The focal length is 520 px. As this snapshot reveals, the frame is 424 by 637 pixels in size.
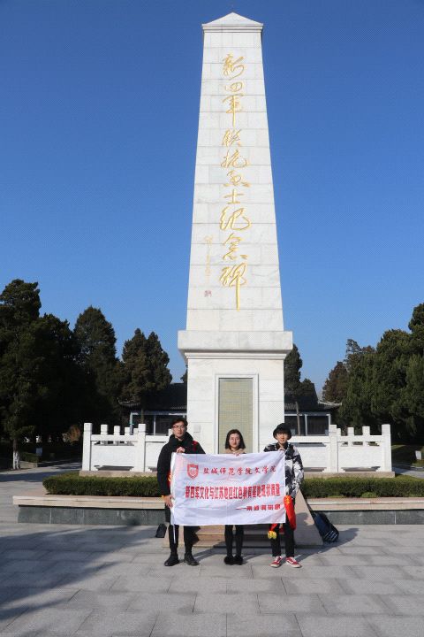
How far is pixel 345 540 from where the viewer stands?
7258mm

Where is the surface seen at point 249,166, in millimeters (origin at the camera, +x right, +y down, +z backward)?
(805, -3248, -11188)

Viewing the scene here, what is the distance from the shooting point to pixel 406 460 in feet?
98.1

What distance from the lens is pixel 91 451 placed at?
1063cm

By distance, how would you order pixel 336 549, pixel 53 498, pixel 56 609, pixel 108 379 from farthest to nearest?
pixel 108 379 > pixel 53 498 > pixel 336 549 > pixel 56 609

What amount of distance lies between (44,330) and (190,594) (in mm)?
20078

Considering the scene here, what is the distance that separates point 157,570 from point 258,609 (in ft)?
4.98

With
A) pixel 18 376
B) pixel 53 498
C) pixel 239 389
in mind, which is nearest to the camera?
pixel 53 498

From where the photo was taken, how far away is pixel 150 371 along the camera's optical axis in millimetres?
44562

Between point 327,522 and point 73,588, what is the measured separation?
364cm

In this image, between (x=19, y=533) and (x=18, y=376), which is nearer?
(x=19, y=533)

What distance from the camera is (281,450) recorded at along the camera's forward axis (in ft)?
20.3

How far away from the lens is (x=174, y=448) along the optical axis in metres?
6.15

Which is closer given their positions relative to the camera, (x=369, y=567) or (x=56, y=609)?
(x=56, y=609)

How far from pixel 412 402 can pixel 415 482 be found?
21.1m

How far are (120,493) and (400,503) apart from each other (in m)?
4.59

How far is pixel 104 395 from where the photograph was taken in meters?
38.4

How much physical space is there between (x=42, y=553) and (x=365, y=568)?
3833 millimetres

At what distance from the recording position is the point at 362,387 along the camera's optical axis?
35250 millimetres

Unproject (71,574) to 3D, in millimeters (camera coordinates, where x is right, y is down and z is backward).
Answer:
(-1476, 2695, -5500)

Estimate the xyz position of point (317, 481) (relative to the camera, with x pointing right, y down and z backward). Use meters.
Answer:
(1.79, 2.76, -8.84)

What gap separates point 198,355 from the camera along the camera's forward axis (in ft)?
33.6

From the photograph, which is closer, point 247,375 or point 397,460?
point 247,375
